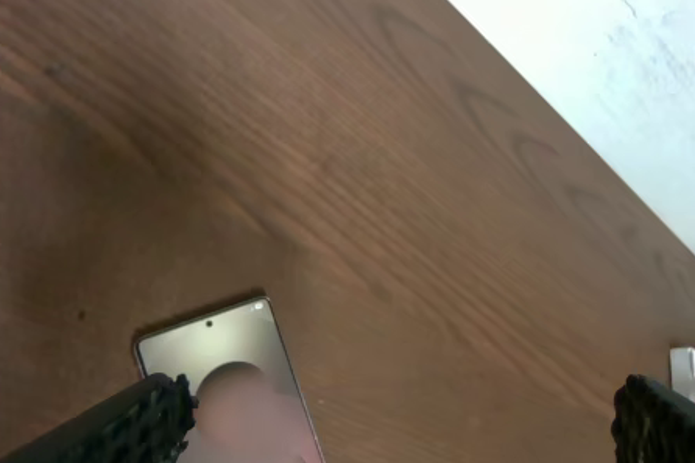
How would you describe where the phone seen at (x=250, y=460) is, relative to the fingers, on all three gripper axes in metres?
left 0.082, down 0.160, forward 0.116
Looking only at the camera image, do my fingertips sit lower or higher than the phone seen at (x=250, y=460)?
higher
